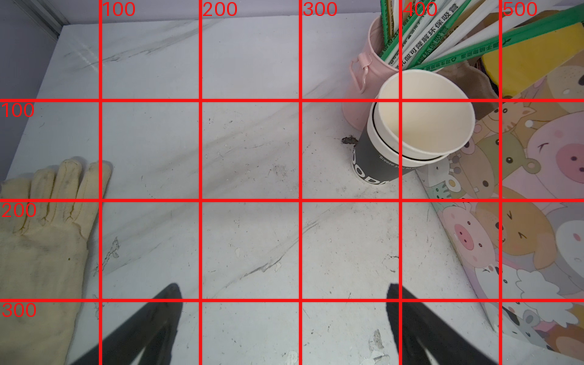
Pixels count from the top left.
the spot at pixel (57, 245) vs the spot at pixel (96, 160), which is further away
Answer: The spot at pixel (96, 160).
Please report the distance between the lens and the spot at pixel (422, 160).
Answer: The spot at pixel (422, 160) sits about 19.5 cm away.
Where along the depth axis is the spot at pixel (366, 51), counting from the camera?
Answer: Roughly 24.0 cm from the viewpoint.
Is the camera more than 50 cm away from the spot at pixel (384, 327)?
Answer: No
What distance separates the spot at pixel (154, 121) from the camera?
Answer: Around 33.4 cm.
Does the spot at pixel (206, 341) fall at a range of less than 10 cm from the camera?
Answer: No
